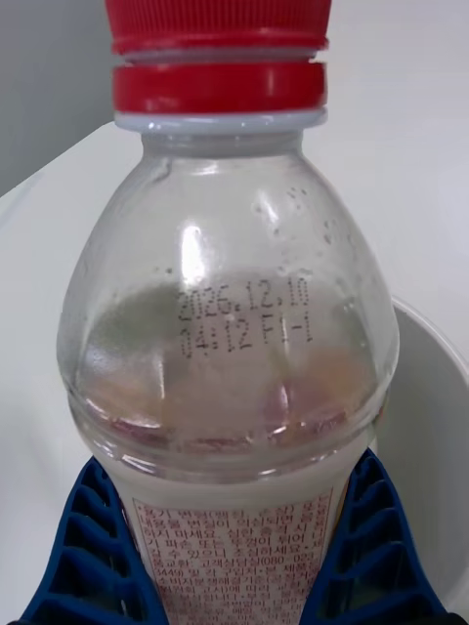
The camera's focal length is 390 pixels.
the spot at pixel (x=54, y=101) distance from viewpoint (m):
0.743
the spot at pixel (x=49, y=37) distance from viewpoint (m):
0.701
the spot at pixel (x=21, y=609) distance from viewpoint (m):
0.407
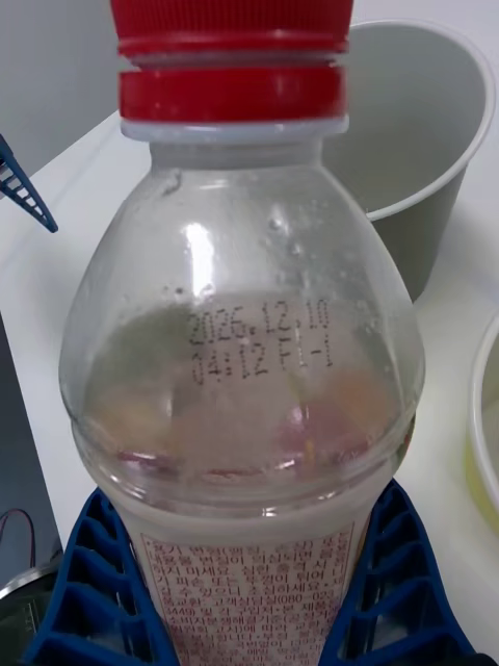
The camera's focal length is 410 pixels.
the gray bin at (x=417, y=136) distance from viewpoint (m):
0.372
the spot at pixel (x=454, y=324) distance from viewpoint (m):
0.442
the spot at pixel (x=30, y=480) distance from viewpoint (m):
1.086
